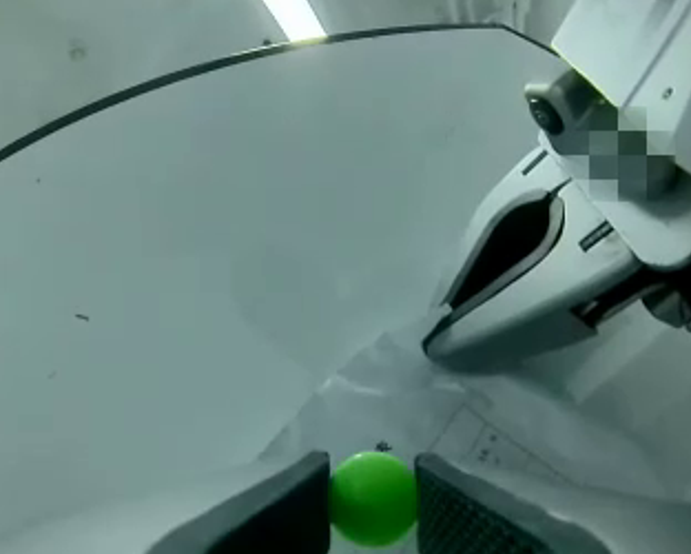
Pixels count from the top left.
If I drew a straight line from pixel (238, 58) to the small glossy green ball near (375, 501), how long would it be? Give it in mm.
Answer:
around 447 millimetres
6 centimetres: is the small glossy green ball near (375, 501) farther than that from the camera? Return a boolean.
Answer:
true
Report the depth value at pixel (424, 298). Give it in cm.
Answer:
around 18.4 centimetres
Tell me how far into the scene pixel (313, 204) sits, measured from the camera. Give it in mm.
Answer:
around 222 millimetres
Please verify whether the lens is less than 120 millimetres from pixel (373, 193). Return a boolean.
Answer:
false
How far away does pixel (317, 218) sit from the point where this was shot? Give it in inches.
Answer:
around 8.5 inches
